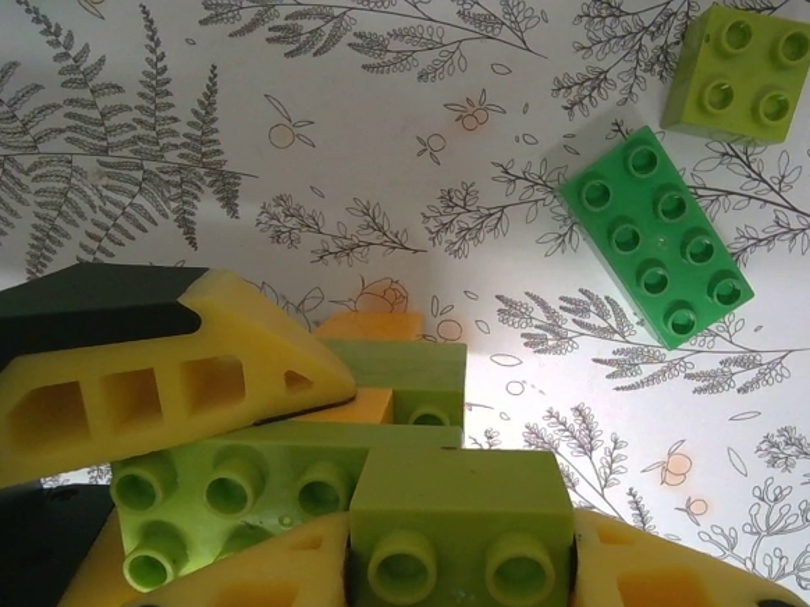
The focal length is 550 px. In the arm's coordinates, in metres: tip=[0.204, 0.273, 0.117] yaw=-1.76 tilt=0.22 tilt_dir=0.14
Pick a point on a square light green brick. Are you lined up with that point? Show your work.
Square light green brick: at (461, 536)
Spot straight below the gripper: (456, 540)
Gap right in the picture ≈ 0.002 m
Gap up in the picture ≈ 0.012 m
Picture right, in the arm's axes = (cos(yaw), sin(yaw)) = (cos(-1.76), sin(-1.76)) = (-0.188, -0.982)
Picture up, in the arm's axes = (-sin(yaw), cos(yaw)) = (0.982, -0.188)
Move = gap right · picture right + gap up · picture up = 0.002 · (-0.188, -0.982) + 0.012 · (0.982, -0.188) = (0.011, -0.004) m
Target = tip + move = (0.204, 0.273) + (0.011, -0.004) = (0.215, 0.269) m
Length of the move = √(0.011² + (-0.004)²) = 0.012 m
Lined up (within 0.02 m)? 0.012 < 0.02, so yes
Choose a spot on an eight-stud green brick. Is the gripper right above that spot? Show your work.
Eight-stud green brick: at (656, 237)
Spot straight below the gripper: (456, 540)
Gap right in the picture ≈ 0.056 m
Gap up in the picture ≈ 0.046 m
Picture right, in the arm's axes = (cos(yaw), sin(yaw)) = (cos(-1.76), sin(-1.76)) = (-0.188, -0.982)
Picture up, in the arm's axes = (-sin(yaw), cos(yaw)) = (0.982, -0.188)
Move = gap right · picture right + gap up · picture up = 0.056 · (-0.188, -0.982) + 0.046 · (0.982, -0.188) = (0.035, -0.064) m
Target = tip + move = (0.204, 0.273) + (0.035, -0.064) = (0.239, 0.209) m
Length of the move = √(0.035² + (-0.064)²) = 0.073 m
Lined up (within 0.02 m)? 0.073 ≥ 0.02, so no
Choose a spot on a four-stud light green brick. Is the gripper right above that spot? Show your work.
Four-stud light green brick: at (738, 70)
Spot straight below the gripper: (456, 540)
Gap right in the picture ≈ 0.077 m
Gap up in the picture ≈ 0.093 m
Picture right, in the arm's axes = (cos(yaw), sin(yaw)) = (cos(-1.76), sin(-1.76)) = (-0.188, -0.982)
Picture up, in the arm's axes = (-sin(yaw), cos(yaw)) = (0.982, -0.188)
Move = gap right · picture right + gap up · picture up = 0.077 · (-0.188, -0.982) + 0.093 · (0.982, -0.188) = (0.077, -0.093) m
Target = tip + move = (0.204, 0.273) + (0.077, -0.093) = (0.281, 0.180) m
Length of the move = √(0.077² + (-0.093)²) = 0.121 m
Lined up (within 0.02 m)? 0.121 ≥ 0.02, so no
